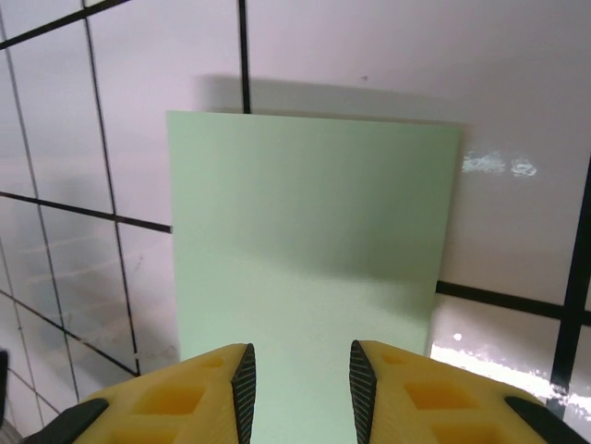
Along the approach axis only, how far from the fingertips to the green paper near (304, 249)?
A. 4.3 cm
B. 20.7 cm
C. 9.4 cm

A

